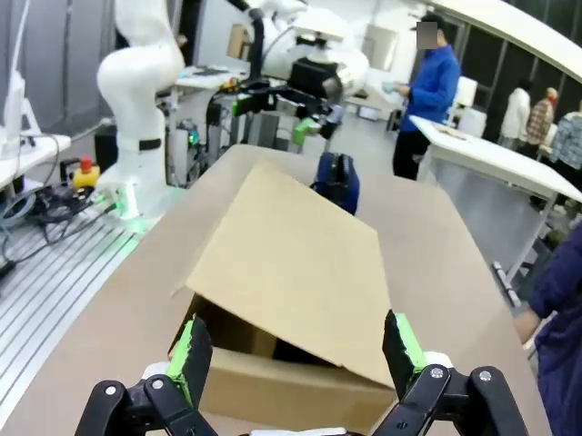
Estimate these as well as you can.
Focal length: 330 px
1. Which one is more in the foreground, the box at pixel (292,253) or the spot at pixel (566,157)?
The box at pixel (292,253)
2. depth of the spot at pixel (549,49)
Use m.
4.05 meters
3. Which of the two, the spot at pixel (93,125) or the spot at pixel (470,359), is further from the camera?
The spot at pixel (93,125)
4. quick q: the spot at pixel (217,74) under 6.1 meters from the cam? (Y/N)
Y
